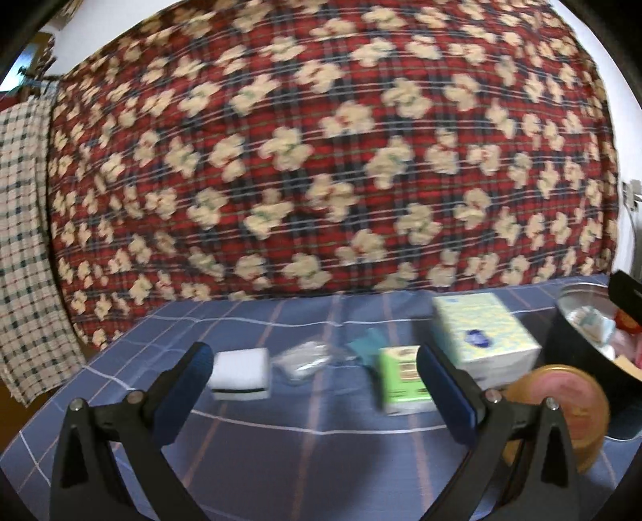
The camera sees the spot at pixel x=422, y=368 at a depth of 98 mm.
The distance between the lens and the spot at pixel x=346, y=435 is 171 mm.
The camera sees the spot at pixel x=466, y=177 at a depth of 329 mm.
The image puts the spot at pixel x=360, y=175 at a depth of 343 mm.
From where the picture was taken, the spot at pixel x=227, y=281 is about 452 mm away.
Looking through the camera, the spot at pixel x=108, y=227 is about 456 mm away.
